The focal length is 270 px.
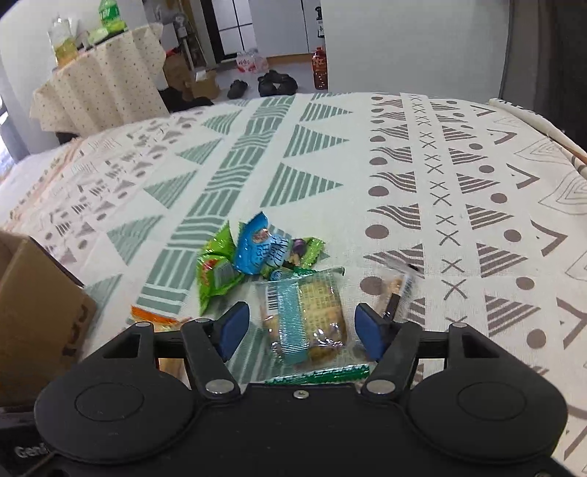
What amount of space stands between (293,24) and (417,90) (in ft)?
4.836

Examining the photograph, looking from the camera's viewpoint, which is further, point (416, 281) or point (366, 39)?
point (366, 39)

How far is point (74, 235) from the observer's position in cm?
26.6

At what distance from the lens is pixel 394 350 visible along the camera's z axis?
0.072 metres

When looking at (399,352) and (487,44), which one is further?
(487,44)

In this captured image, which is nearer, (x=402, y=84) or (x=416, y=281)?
(x=416, y=281)

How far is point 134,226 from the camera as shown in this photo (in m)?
0.256

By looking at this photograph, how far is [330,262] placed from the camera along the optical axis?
0.635 feet

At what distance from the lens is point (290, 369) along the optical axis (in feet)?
0.483

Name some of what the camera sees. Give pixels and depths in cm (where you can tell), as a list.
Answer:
- teal label (293,323): 13.3 cm
- green packet (217,271): 17.1 cm
- small clear packet (397,284)

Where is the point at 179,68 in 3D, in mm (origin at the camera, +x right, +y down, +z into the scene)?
(-883, -1244, 1553)

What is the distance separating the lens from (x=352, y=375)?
0.437ft

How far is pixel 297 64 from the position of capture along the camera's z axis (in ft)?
6.638

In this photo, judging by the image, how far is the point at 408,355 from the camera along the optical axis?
0.223 ft

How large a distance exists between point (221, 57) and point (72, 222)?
3.218 m

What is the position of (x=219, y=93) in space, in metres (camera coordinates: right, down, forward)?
(-0.613, -1.104, 1.785)

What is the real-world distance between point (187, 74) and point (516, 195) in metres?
2.178

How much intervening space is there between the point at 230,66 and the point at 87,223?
2.827 meters
